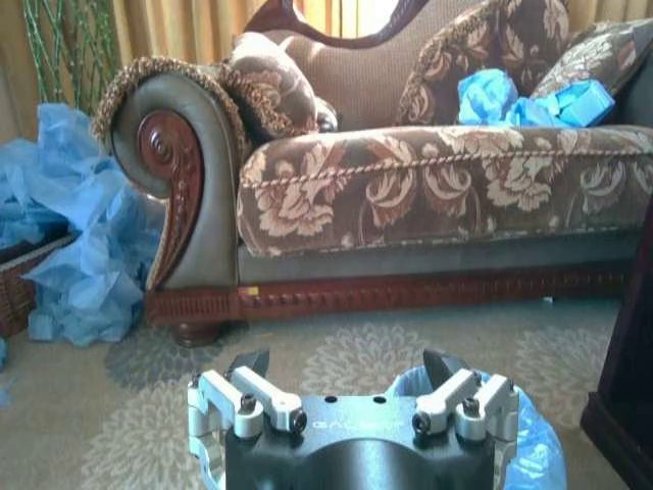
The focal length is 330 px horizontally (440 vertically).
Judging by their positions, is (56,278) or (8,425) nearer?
(8,425)

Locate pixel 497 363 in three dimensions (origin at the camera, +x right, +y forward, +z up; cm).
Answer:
(48.2, 96.2, -25.2)

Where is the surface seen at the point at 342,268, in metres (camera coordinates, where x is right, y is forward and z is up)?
(0.032, 0.994, -0.046)

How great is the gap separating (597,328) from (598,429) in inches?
17.99

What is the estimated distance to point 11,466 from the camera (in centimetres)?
71.5

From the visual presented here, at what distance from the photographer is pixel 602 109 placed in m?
1.037

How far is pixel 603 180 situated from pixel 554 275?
25.5cm

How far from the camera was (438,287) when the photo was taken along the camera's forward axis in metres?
1.021

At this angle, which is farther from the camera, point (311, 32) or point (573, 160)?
point (311, 32)

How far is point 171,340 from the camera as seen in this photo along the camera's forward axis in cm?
105.7

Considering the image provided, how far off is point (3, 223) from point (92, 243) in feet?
0.982

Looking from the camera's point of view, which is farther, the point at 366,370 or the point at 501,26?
the point at 501,26

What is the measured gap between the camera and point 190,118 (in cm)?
84.2

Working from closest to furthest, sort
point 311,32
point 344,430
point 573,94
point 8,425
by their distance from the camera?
point 344,430, point 8,425, point 573,94, point 311,32

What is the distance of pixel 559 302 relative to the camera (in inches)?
47.52

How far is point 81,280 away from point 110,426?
405 mm

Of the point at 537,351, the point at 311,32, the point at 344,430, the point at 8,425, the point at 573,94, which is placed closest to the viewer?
the point at 344,430

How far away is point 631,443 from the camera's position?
67.1 cm

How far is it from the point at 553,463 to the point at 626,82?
117.4 centimetres

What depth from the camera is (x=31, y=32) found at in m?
1.646

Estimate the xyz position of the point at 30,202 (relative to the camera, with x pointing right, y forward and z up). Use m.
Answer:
(-0.986, 1.078, 0.111)

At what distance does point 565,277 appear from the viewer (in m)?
1.067

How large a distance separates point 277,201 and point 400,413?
73.9cm
